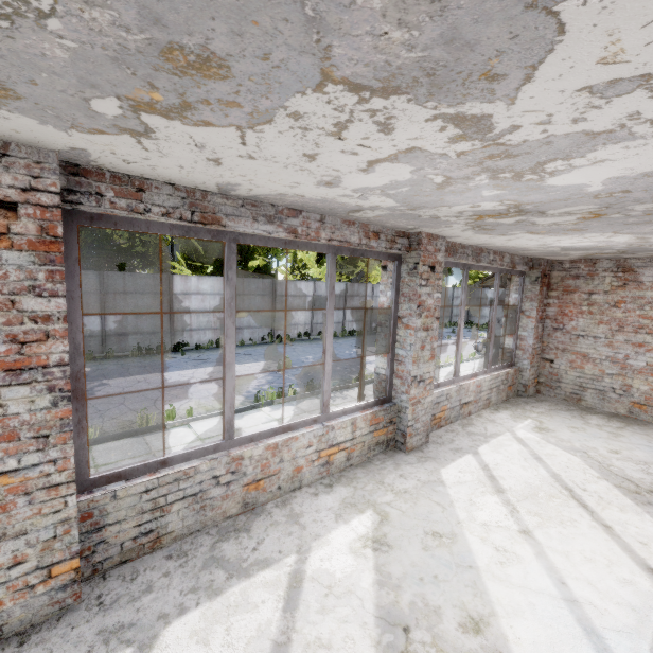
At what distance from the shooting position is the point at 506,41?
1037mm

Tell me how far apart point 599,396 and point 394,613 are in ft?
23.6

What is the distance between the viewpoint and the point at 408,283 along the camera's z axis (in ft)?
15.9

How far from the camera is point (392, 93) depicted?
1342 millimetres

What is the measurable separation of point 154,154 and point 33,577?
296 centimetres

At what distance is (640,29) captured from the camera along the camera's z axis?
97cm

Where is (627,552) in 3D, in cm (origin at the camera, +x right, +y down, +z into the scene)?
(289, 218, 329)

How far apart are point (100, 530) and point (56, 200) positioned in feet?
8.26

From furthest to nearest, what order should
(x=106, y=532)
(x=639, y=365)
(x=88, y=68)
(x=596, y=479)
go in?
(x=639, y=365)
(x=596, y=479)
(x=106, y=532)
(x=88, y=68)

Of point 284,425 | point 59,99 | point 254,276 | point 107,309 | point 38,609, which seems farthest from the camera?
point 254,276

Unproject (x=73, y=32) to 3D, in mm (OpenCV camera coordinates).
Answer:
(-801, -931, 1066)

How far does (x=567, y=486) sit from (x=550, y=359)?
14.5 ft

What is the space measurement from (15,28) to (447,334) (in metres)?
28.1

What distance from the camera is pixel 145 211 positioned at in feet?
8.71

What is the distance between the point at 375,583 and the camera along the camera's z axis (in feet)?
9.24

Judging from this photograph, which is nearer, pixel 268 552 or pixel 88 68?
pixel 88 68

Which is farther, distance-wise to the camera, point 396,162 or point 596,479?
point 596,479

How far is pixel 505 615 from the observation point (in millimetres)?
2598

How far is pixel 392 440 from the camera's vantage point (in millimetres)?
5122

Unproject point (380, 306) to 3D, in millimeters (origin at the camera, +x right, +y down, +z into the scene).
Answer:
(826, -303, 5263)

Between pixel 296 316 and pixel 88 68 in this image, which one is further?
pixel 296 316

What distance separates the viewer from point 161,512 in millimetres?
3030

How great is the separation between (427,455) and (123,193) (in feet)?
15.9
